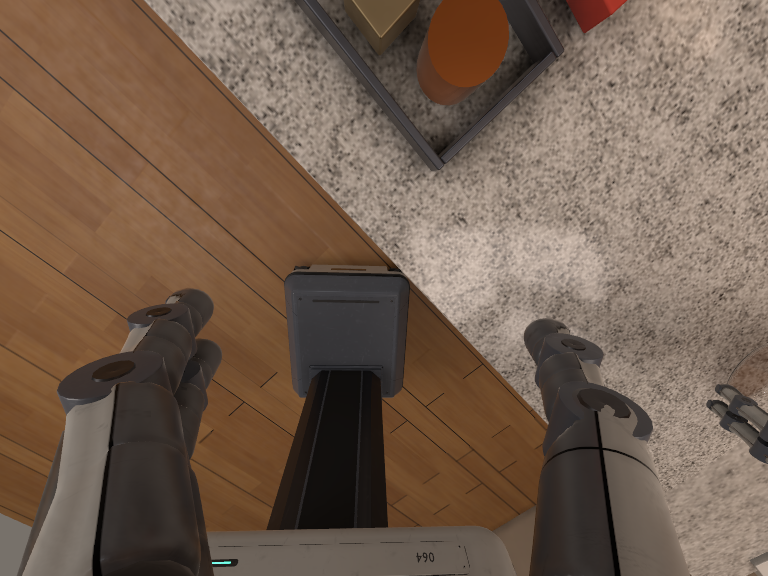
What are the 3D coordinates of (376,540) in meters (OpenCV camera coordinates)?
(-0.010, 0.348, 0.401)

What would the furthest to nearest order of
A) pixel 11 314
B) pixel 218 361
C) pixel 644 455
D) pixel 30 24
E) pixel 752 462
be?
pixel 11 314
pixel 30 24
pixel 752 462
pixel 218 361
pixel 644 455

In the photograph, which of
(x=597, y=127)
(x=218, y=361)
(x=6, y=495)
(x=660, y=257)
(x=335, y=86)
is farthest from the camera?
(x=6, y=495)

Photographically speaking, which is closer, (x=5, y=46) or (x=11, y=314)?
(x=5, y=46)

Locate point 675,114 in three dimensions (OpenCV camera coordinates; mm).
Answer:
(287, -171, 286)

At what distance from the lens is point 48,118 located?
3.460 ft

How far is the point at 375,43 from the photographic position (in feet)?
0.80

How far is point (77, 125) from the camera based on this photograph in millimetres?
1066

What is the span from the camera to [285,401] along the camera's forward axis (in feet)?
5.00

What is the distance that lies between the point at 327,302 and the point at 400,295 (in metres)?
0.27

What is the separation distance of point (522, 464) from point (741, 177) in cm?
192.5

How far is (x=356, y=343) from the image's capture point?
1129 millimetres

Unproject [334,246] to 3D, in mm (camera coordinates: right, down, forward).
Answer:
(-214, -180, 1259)

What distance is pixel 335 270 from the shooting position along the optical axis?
3.777 feet

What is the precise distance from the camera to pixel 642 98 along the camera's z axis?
11.03 inches

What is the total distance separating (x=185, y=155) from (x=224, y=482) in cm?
175.2

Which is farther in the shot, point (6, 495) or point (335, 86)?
point (6, 495)

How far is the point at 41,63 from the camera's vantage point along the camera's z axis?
39.37 inches

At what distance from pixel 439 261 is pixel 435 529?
388 mm

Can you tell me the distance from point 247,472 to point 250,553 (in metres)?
1.60

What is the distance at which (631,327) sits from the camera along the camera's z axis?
36.7 centimetres

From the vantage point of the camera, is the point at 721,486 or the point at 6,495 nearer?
the point at 721,486

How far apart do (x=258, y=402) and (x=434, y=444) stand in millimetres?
1004
